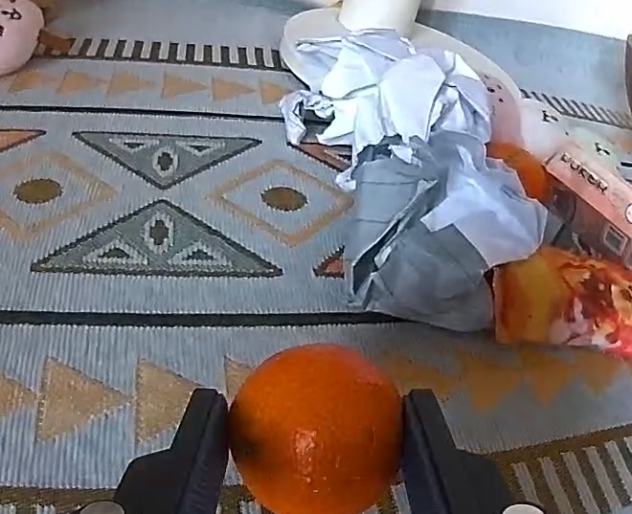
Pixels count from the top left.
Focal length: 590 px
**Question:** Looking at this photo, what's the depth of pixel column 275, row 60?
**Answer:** 34.2 centimeters.

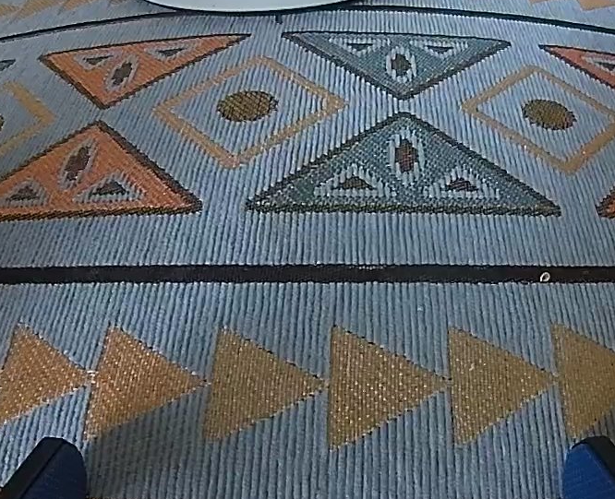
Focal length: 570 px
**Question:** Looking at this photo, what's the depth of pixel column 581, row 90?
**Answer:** 18.7 centimeters.

